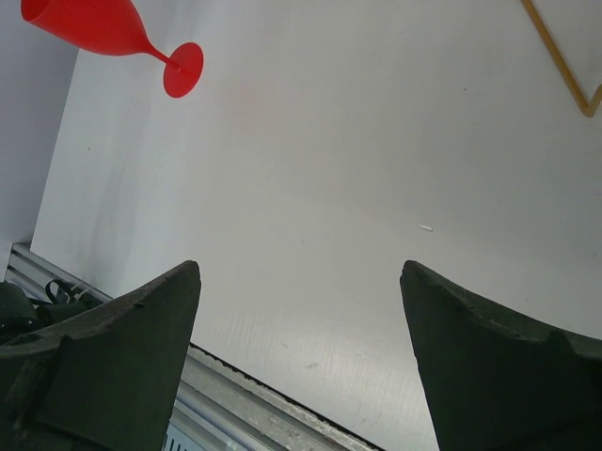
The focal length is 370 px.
Is the spot at [432, 45] nearer to the camera than the spot at [162, 287], or the other way round?

the spot at [162, 287]

camera to the spot at [73, 241] distance pls

56.4 cm

How far apart, point to point, are the spot at [432, 45] and the spot at [73, 241]?

55.9 cm

